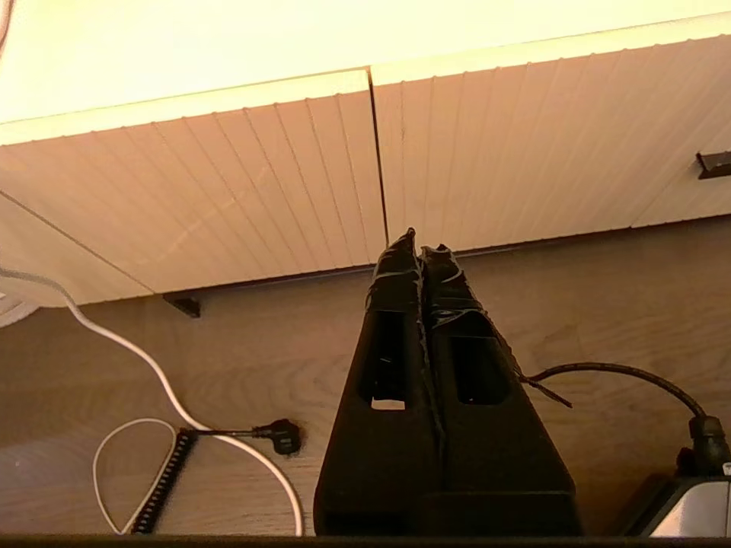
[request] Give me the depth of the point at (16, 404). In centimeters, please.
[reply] 102.4
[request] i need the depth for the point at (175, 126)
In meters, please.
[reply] 0.393
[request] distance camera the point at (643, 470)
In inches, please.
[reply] 28.9
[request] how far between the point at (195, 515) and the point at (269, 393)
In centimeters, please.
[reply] 24.1
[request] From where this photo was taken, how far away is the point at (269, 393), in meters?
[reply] 0.933
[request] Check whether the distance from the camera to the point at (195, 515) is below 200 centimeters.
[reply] yes
